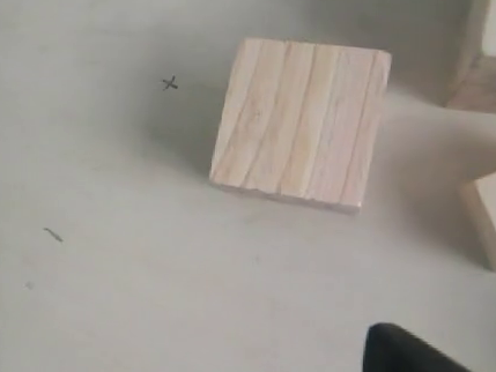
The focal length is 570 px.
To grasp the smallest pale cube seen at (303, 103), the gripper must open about 59mm.
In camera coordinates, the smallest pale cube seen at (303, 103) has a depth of 224mm.
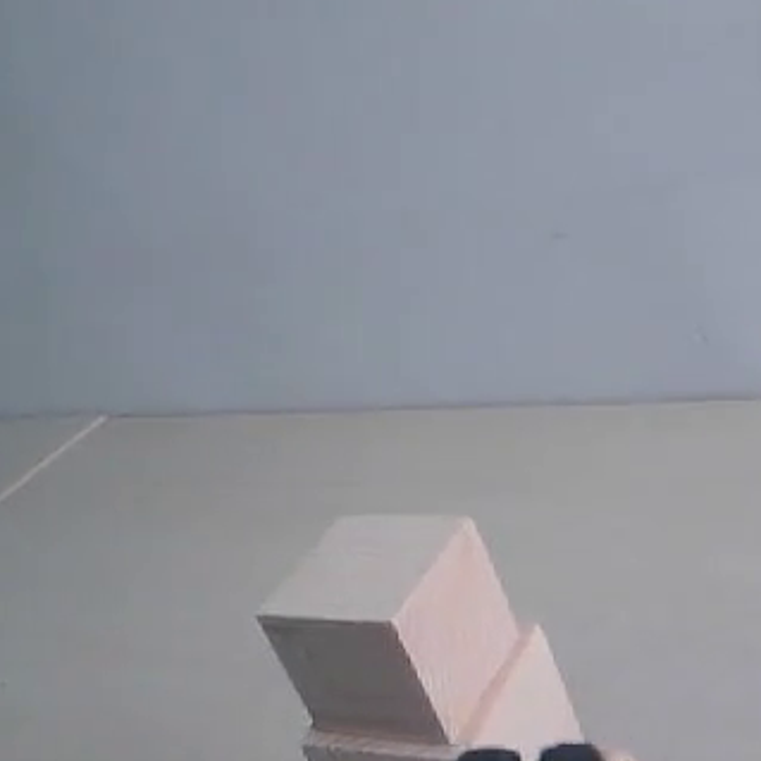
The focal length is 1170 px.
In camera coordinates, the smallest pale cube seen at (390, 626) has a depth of 248mm.
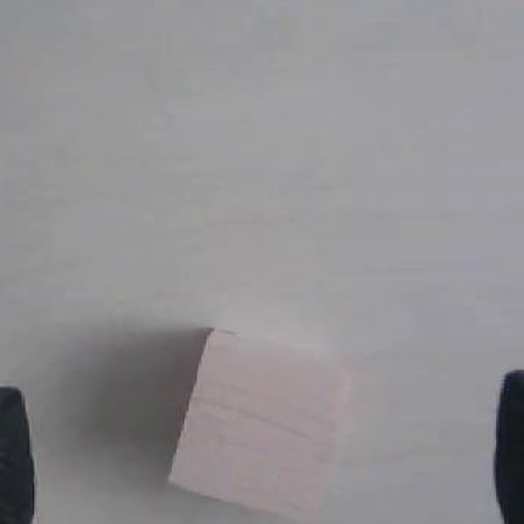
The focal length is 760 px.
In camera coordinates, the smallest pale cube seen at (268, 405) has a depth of 202mm.
